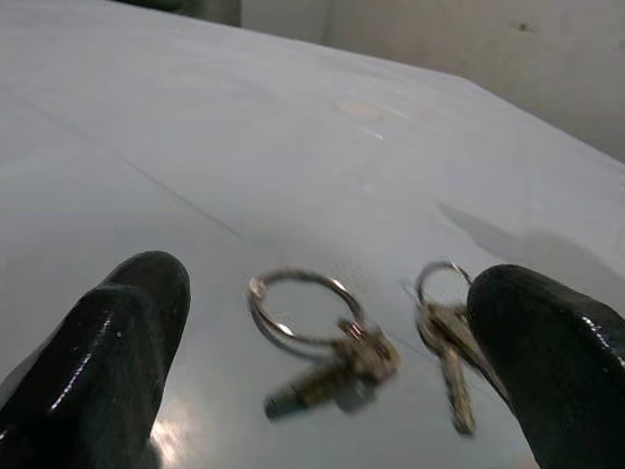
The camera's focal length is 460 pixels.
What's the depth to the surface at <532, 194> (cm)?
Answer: Its depth is about 36.7 centimetres.
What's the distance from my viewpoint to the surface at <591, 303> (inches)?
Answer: It's about 3.0 inches away.
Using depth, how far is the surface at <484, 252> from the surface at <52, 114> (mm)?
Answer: My estimate is 259 millimetres.
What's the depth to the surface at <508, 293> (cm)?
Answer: Approximately 9.0 centimetres.
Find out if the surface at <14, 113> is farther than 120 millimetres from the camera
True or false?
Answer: True
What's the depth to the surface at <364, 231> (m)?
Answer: I'd say 0.238 metres.
